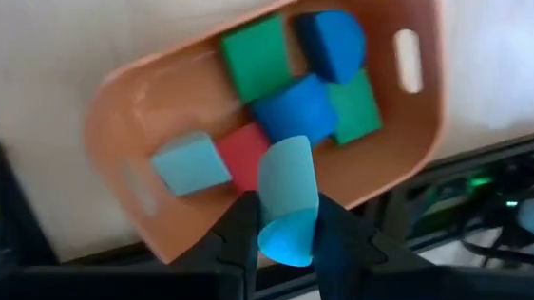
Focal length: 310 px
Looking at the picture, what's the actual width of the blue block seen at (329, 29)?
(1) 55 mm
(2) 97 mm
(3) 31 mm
(3)
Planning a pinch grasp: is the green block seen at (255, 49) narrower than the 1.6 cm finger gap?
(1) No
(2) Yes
(1)
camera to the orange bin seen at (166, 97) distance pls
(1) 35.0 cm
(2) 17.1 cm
(2)
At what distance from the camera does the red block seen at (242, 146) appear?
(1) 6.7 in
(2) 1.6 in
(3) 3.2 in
(1)
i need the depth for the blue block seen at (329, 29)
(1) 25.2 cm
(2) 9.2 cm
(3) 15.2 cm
(3)
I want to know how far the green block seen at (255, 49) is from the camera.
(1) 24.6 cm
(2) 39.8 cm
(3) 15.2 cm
(3)
